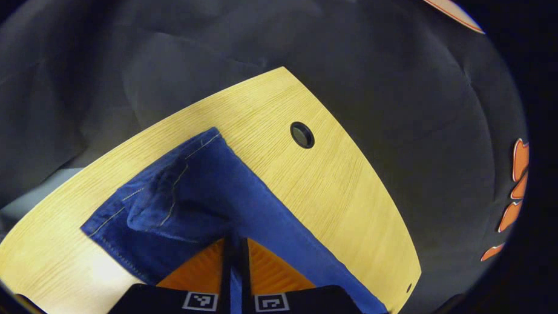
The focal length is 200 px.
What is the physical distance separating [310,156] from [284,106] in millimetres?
137

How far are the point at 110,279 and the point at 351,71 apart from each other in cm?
59.9

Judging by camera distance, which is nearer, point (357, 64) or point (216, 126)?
point (216, 126)

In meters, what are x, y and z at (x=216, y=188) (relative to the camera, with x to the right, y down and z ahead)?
(-0.079, 0.047, 0.236)

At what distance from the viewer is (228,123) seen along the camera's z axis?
31.0 centimetres

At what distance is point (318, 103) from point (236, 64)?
0.895ft

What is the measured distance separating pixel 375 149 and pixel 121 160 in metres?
0.58

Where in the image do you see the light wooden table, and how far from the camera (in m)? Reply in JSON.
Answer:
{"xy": [336, 190], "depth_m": 0.410}

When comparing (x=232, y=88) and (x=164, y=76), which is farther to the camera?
(x=164, y=76)

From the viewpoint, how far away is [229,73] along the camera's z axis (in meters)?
0.53

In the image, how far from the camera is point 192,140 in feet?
0.80

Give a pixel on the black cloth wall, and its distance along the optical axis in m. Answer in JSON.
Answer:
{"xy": [190, 26], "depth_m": 0.380}

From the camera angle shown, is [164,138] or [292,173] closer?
[164,138]

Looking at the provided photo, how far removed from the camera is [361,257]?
376 millimetres

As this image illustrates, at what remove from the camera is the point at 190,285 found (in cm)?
6.7

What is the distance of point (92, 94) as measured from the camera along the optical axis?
38.7 cm

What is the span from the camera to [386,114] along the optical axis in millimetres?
417

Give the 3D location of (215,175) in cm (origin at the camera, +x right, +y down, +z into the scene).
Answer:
(-8.3, 2.8, 24.2)

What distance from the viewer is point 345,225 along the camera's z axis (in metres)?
0.38
